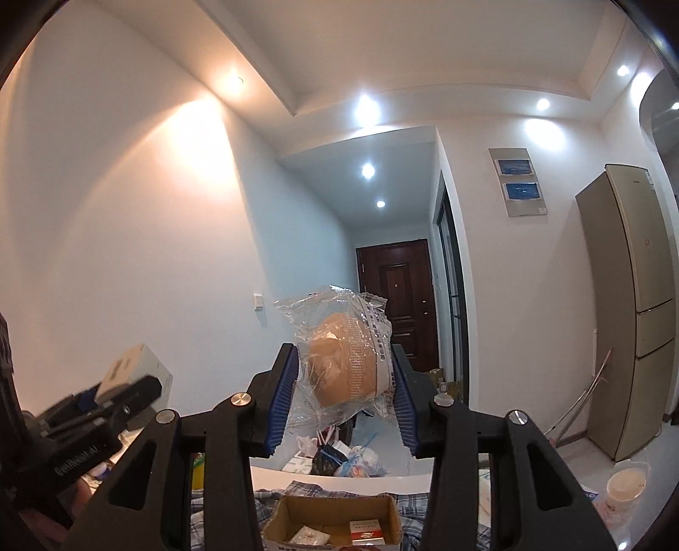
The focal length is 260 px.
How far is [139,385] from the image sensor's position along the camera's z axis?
12.2cm

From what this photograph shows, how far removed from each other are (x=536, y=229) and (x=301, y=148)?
5.761 ft

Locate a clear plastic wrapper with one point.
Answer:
[340, 360]

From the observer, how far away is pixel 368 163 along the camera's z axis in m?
2.17

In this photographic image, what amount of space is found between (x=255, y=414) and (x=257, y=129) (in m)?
1.94

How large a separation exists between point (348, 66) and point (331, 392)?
5.765 ft

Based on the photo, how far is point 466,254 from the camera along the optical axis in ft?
4.86

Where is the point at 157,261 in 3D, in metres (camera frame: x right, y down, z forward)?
(-0.697, -0.083, 0.828)

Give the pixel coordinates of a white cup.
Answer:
(626, 483)

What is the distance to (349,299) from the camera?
0.13 m

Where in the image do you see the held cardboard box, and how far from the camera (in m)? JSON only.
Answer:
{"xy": [138, 369], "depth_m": 0.135}

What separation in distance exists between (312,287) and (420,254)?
2359 mm

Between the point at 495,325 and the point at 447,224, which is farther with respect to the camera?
the point at 447,224

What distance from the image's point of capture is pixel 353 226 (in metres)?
4.03

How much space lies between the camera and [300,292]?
2.09 m

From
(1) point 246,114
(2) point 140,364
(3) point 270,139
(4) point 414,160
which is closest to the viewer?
(2) point 140,364

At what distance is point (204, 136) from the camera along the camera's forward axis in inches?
42.22

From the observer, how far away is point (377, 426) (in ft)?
7.36

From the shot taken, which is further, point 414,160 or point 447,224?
point 447,224

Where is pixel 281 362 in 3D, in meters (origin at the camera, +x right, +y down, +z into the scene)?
(-0.023, 0.032, 0.100)

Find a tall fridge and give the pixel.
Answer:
[632,314]
